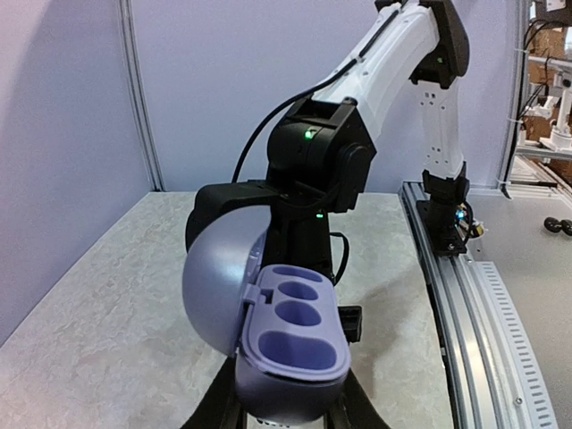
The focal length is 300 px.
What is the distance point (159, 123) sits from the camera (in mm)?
822

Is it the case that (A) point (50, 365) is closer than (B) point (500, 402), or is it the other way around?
(B) point (500, 402)

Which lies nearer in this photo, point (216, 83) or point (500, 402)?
point (500, 402)

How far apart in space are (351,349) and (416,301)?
136mm

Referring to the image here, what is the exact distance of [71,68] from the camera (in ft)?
1.73

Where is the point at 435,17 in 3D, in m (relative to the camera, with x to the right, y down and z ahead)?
(0.169, -0.215, 0.263)

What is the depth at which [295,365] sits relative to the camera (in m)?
0.07

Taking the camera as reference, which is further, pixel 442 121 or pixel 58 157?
pixel 58 157

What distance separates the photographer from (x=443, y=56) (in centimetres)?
30.4

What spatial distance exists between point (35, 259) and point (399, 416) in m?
0.67

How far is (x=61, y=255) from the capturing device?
21.18 inches

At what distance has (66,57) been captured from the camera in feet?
1.65

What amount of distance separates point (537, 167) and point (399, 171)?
61.8 cm

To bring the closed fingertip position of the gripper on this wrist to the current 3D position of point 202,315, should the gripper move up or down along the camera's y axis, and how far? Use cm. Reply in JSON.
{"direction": "up", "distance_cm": 2.4}

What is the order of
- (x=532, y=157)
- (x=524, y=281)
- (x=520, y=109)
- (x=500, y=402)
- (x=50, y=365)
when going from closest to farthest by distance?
(x=500, y=402)
(x=50, y=365)
(x=524, y=281)
(x=520, y=109)
(x=532, y=157)

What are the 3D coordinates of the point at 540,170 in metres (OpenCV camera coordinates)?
(0.909, -0.142, 0.805)

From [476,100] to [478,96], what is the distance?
0.50 inches

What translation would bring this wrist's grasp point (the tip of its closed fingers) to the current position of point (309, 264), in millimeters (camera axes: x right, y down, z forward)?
(21, -7, 157)

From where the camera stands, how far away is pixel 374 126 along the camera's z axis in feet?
0.81

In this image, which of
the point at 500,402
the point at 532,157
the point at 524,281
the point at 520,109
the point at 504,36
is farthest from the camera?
the point at 532,157

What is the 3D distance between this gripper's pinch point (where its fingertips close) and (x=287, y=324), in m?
0.03

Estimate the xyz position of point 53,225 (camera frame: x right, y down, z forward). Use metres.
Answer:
(-0.487, 0.032, 0.517)

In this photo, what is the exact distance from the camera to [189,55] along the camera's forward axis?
708mm

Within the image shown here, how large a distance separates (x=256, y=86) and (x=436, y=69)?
0.49 metres

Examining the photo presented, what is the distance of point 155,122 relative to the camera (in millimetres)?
822

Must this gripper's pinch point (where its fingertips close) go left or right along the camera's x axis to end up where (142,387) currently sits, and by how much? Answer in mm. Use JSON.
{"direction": "left", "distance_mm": 183}

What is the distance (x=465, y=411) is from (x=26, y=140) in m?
0.82
